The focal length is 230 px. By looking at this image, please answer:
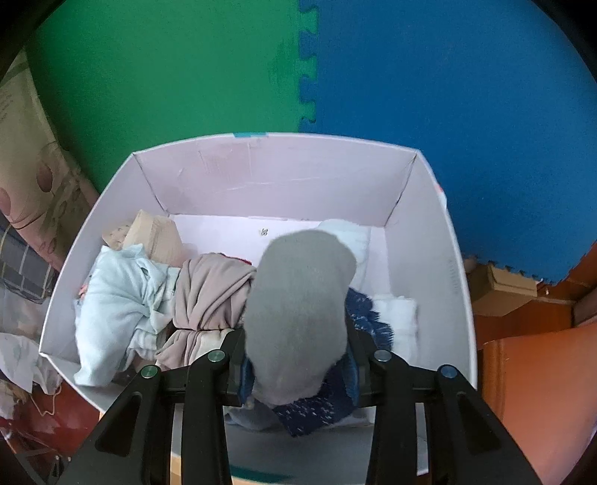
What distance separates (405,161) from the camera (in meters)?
0.18

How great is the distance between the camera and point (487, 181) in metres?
0.30

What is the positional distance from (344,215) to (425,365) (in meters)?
0.18

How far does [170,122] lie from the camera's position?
13.05 inches

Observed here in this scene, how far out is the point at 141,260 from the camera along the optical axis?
0.13 m

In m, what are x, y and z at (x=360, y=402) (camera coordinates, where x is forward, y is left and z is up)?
(0.066, -0.021, -0.053)

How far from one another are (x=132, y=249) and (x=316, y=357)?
157mm

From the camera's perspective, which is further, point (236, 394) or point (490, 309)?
point (490, 309)

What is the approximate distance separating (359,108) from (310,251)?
293 mm

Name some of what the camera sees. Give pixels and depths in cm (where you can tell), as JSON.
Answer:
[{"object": "dark blue speckled garment", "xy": [317, 410]}, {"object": "pale blue garment", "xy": [116, 310], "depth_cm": 10.4}, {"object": "rolled grey underwear", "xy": [299, 317], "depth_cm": 8.7}, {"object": "beige garment", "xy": [213, 295], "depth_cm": 12.0}, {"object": "pink box", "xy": [429, 209], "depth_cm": 15.3}]

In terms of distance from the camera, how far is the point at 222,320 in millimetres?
119

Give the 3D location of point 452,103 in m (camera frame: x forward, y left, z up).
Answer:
(0.225, -0.225, 0.222)

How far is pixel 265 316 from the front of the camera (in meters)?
0.09

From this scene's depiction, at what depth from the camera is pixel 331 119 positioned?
1.019 ft

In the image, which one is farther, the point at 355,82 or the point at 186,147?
the point at 355,82

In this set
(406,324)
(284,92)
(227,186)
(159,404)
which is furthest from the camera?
(284,92)

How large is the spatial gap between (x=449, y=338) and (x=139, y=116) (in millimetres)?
562

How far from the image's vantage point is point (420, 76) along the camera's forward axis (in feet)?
0.69
